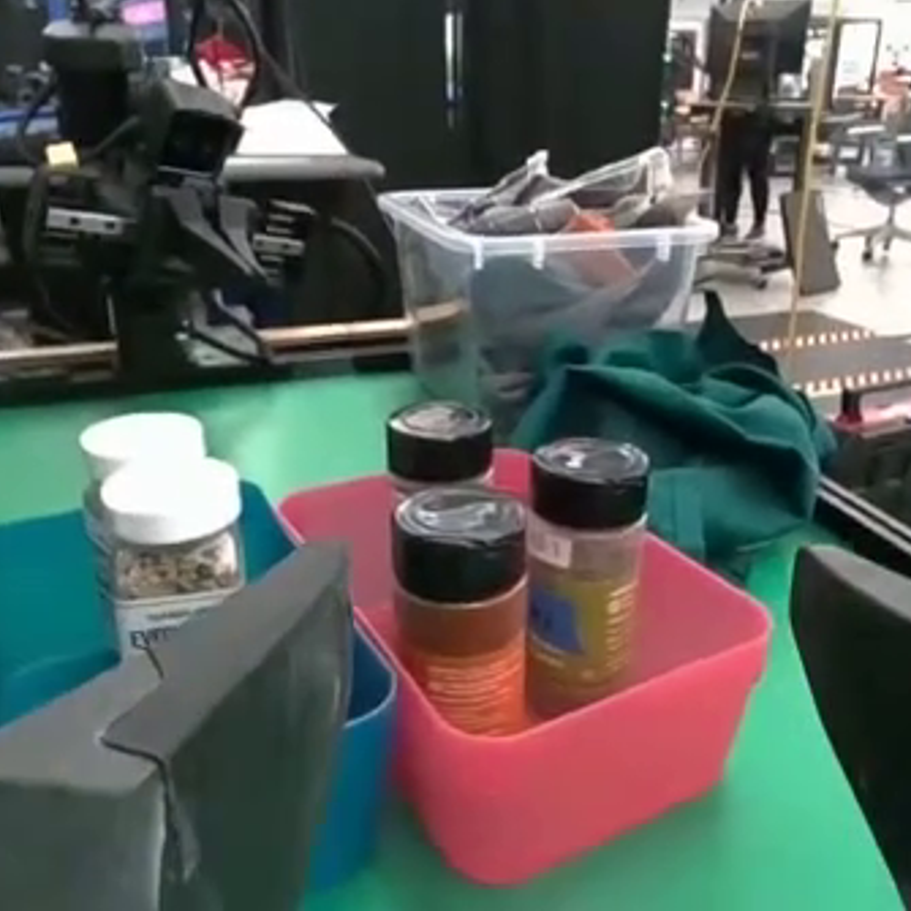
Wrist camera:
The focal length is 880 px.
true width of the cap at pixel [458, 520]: 4.2 cm
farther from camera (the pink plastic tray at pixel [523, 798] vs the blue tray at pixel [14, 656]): the blue tray
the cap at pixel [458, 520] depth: 28.6 cm
